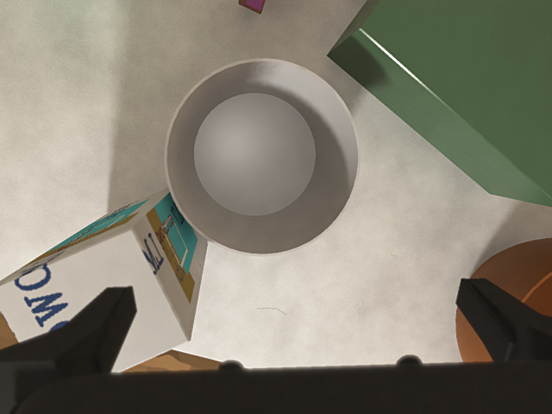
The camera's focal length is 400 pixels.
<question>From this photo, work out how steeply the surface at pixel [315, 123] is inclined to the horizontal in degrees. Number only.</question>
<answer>77</answer>
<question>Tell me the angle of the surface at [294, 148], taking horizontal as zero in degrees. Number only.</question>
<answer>0</answer>
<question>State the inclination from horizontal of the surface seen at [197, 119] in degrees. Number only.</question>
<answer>77</answer>
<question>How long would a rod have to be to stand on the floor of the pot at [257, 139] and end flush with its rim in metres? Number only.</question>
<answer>0.076</answer>
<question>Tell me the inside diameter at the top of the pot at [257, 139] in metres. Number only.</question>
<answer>0.111</answer>
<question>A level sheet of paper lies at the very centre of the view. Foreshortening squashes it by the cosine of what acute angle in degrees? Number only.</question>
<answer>12</answer>
